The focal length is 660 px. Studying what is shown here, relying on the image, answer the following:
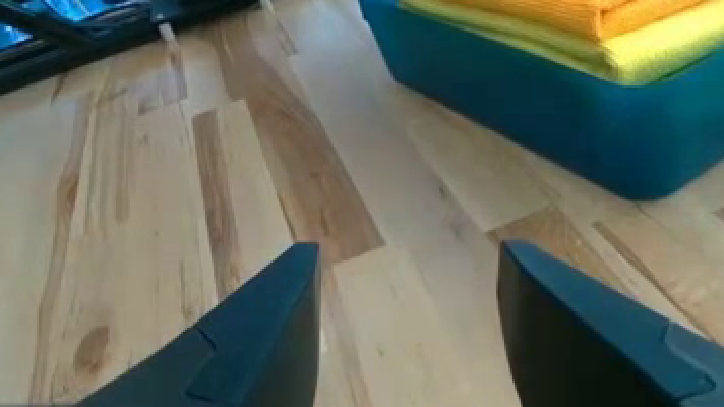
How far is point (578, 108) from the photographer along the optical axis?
0.986 ft

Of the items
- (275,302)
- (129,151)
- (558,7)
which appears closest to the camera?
(275,302)

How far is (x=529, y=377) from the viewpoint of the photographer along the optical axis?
0.308 feet

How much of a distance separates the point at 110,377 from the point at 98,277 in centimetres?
8.1

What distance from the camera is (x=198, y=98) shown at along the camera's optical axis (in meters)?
0.53

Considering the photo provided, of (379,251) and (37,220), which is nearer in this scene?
(379,251)

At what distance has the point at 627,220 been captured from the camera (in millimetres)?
300

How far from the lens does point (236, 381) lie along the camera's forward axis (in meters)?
0.06

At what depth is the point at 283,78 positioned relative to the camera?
0.52 metres

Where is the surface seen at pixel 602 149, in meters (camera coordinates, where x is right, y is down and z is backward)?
(0.110, -0.025, -0.302)

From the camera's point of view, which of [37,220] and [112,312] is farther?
[37,220]

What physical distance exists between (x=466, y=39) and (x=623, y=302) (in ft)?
0.93

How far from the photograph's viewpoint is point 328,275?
322 millimetres

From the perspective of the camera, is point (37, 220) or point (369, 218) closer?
point (369, 218)

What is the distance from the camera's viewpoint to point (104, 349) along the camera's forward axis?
32.1 centimetres

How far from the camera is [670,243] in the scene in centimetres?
28.3

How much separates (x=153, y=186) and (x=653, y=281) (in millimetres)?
306

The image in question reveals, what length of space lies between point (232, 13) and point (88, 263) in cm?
38.2

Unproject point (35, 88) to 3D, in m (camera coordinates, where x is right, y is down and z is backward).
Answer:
(-0.328, -0.115, -0.649)

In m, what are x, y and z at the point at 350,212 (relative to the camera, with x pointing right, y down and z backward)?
(-0.006, 0.004, -0.357)

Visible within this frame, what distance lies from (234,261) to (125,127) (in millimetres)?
231

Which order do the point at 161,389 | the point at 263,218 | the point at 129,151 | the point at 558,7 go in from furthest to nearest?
the point at 129,151
the point at 263,218
the point at 558,7
the point at 161,389

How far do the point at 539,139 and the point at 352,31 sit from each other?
10.33 inches
